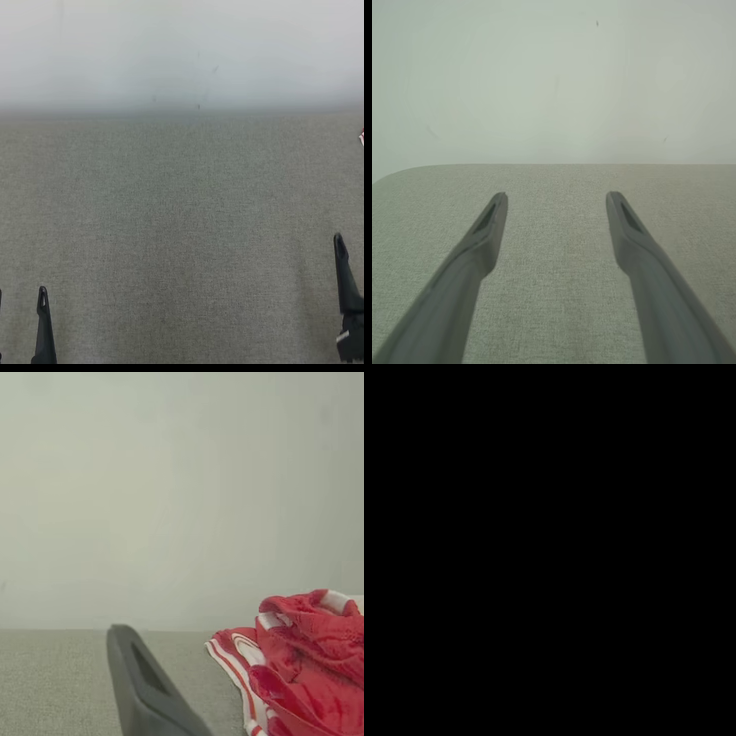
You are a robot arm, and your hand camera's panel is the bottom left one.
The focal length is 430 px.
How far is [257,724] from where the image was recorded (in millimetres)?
286

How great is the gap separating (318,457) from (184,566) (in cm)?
19.8

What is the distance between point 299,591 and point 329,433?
0.640 ft

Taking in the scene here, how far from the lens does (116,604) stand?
60.6cm

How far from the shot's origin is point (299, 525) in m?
0.624

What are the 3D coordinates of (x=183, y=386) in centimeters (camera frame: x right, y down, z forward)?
(-0.4, -19.3, 55.8)

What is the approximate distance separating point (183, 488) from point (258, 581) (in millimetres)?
163

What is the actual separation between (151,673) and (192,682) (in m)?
0.277

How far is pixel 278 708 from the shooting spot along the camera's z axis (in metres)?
0.278

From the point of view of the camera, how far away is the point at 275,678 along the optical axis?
11.81 inches

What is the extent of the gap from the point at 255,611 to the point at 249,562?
70 millimetres

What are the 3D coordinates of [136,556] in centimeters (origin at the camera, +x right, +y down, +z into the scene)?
(-5.9, 0.2, 59.5)

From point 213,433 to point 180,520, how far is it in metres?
0.107

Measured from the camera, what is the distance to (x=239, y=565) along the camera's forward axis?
24.55 inches

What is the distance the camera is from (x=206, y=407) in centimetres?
56.9

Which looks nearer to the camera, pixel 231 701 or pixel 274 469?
pixel 231 701

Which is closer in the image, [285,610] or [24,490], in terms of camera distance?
[285,610]

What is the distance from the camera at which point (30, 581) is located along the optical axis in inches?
22.60

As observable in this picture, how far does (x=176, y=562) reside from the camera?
607 millimetres

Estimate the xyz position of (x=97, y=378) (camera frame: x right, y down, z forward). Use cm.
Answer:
(-10.0, -20.7, 53.7)
